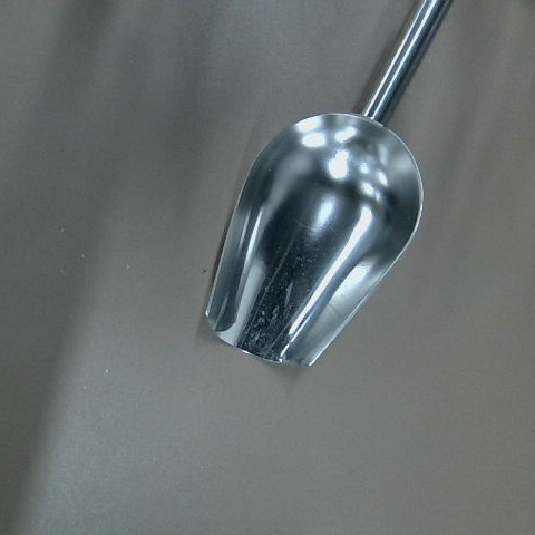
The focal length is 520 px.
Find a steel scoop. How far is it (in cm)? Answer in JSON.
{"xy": [321, 258], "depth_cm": 29.1}
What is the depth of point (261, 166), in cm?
27.8
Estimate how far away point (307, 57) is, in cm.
31.1
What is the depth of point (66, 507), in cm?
30.9
